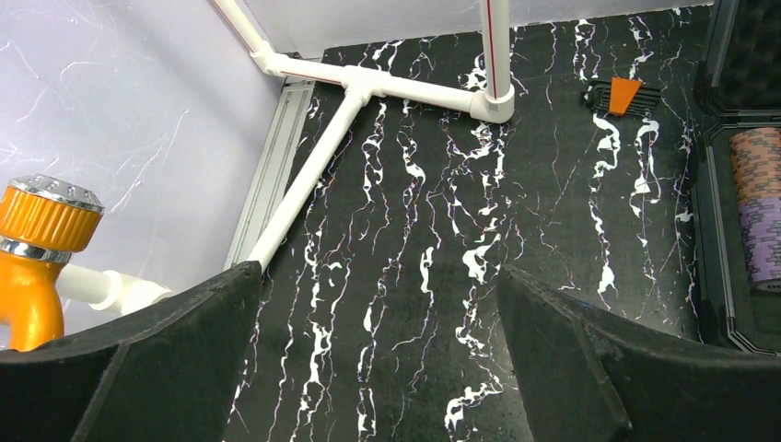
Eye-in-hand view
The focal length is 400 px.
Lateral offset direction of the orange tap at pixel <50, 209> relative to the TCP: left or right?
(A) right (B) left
B
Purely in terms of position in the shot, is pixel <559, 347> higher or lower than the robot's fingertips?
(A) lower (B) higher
A
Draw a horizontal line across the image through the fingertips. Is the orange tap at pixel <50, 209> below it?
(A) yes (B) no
B
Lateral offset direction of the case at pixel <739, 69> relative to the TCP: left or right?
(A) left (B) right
B
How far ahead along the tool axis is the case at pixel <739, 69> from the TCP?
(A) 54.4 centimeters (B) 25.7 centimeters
B
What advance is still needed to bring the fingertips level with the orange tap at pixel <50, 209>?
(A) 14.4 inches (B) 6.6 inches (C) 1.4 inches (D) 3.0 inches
C
